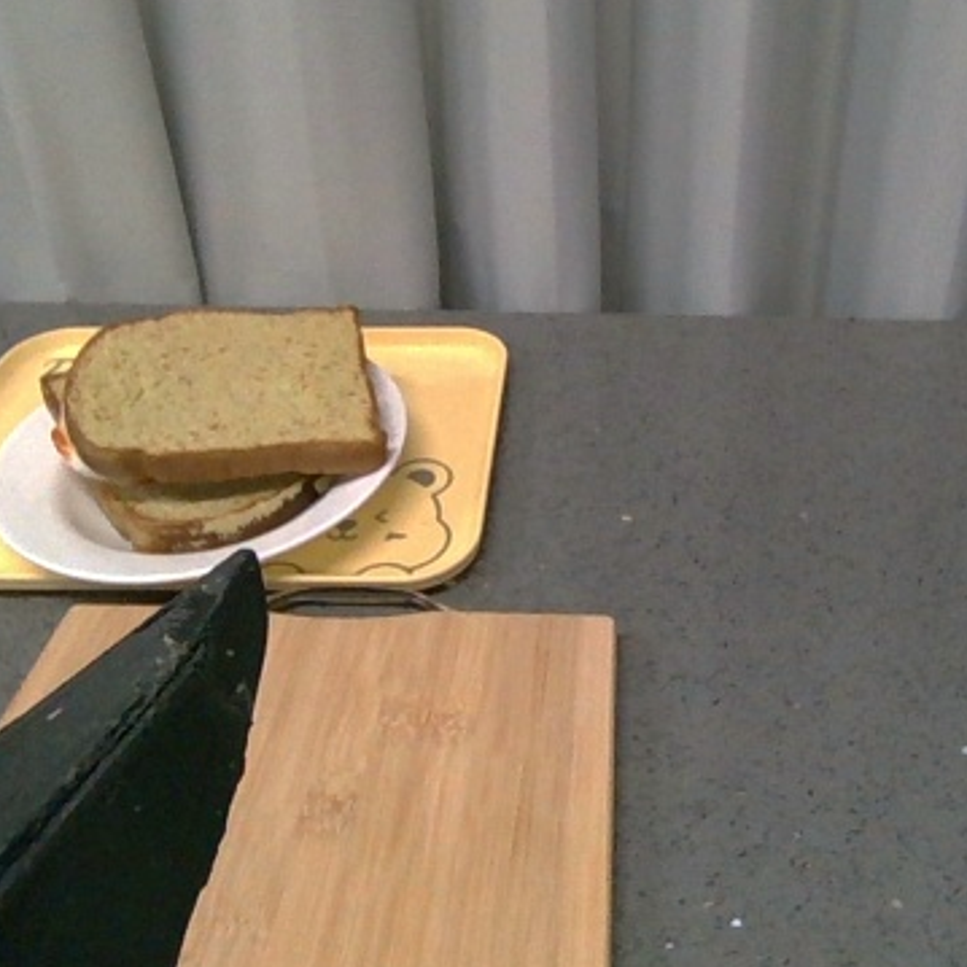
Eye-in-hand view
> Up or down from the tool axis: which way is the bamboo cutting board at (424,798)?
Down
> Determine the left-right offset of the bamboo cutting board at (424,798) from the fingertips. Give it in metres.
Left 0.07 m
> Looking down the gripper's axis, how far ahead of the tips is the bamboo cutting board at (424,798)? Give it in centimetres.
17 cm
